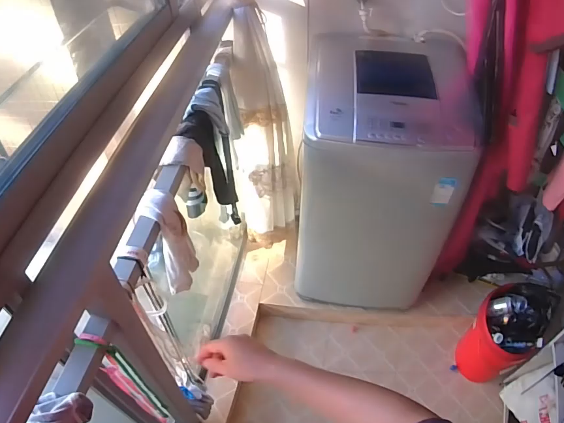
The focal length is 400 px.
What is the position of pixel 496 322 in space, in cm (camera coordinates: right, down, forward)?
(78.0, 40.9, 123.6)

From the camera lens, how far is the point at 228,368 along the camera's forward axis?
1.657 feet

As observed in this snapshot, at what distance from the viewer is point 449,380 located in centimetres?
143.5

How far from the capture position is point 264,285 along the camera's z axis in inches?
62.92

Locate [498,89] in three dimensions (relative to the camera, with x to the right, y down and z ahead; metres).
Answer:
(0.550, -0.253, 0.847)

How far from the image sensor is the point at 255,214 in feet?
4.95

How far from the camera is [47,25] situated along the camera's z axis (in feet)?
3.71

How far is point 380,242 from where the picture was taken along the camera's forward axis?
48.19 inches

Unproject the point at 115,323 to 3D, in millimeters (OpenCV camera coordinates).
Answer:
(-236, 176, 550)

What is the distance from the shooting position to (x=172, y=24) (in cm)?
80.0

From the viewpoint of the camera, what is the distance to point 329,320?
1563 mm

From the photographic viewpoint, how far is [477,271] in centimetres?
146.9
